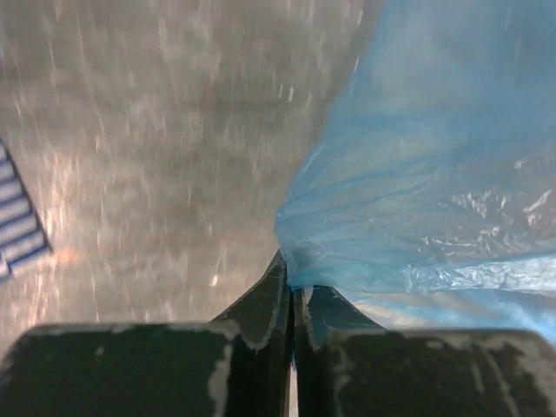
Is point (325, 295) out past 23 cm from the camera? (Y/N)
N.
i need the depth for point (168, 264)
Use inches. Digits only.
9.2
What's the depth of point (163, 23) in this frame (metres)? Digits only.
0.220
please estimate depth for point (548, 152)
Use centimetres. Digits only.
27.3
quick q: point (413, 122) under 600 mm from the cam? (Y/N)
Y.
